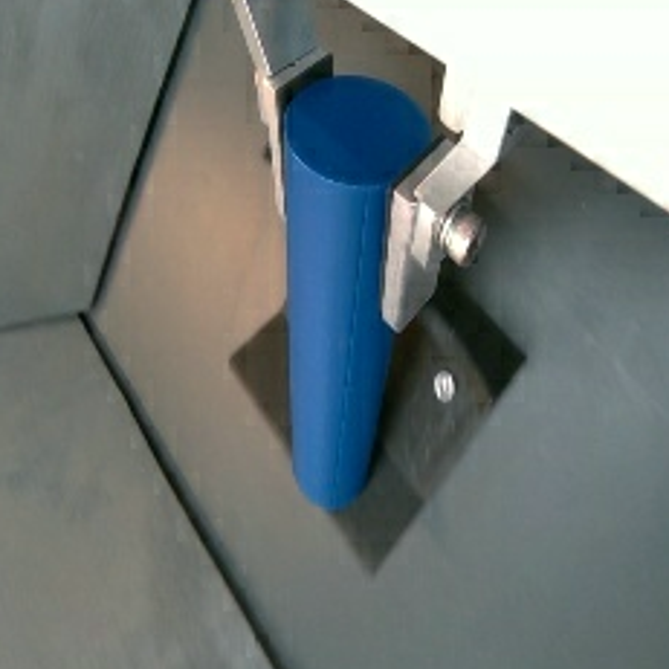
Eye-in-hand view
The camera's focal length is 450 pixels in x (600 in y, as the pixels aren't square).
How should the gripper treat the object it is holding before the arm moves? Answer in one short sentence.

Keep a firm, even grip on both sides so it doesn't slip or tilt.

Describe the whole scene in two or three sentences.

A blue cylinder is held upright between two metal gripper jaws. Below it is a grey surface with a dark diamond-shaped area that has a small shiny spot in it. Dark seams run across the grey surfaces on the left, and a bright white area fills the upper right corner.

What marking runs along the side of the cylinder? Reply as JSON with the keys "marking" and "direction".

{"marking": "thin line", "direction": "lengthwise"}

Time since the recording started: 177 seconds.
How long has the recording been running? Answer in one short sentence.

The recording has been running for 177 seconds.

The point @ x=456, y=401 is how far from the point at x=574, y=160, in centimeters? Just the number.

9.8

